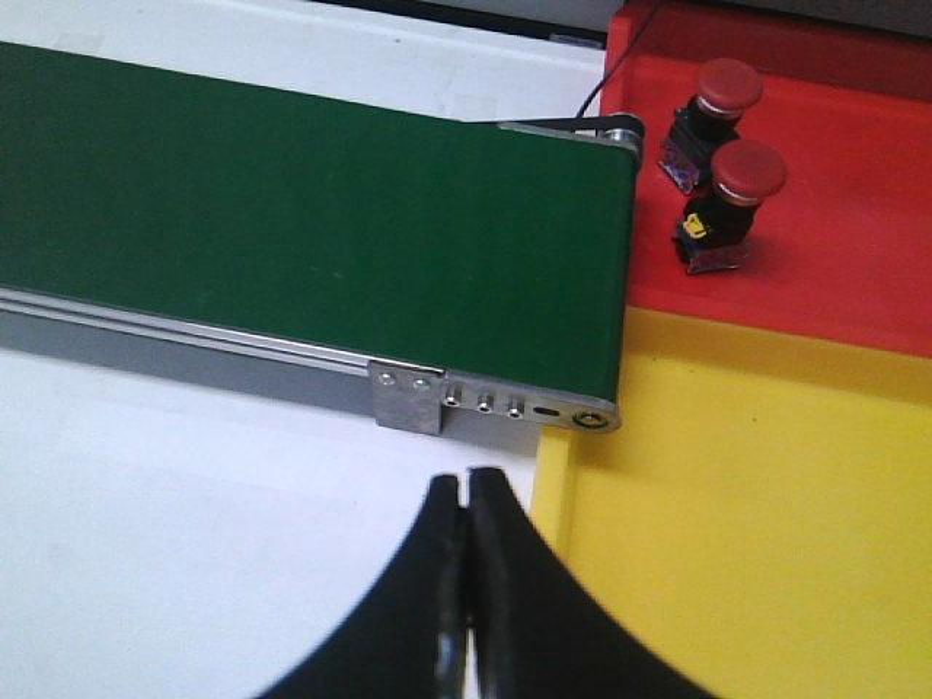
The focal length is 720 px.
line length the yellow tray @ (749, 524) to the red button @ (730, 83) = 240 millimeters.
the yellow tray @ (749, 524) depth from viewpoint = 357 millimeters.
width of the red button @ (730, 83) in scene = 36 millimeters.
